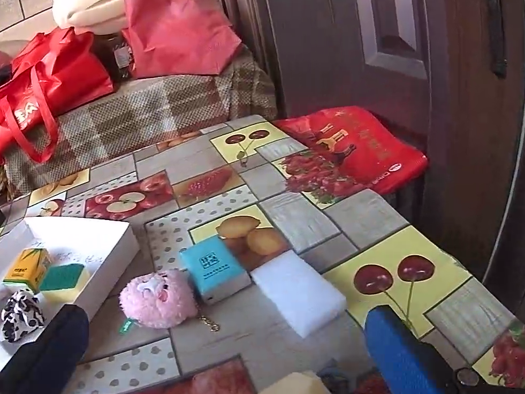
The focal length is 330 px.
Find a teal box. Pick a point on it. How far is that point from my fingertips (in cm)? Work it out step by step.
Where the fingertips would meet: at (230, 302), depth: about 12.9 cm
Teal box: at (217, 274), depth: about 32.2 cm
Forward = object depth - fingertip depth = 32.2 - 12.9 = 19.3 cm
Right of the fingertips: about -1.1 cm
Down from the fingertips: about 2.6 cm
Straight-line distance = sqrt(forward^2 + right^2 + down^2) = sqrt(19.3^2 + (-1.1)^2 + 2.6^2) = 19.5 cm
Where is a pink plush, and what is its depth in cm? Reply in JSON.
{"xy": [160, 298], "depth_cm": 29.7}
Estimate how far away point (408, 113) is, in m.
0.604
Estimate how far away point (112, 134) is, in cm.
77.6
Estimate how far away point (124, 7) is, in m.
0.638
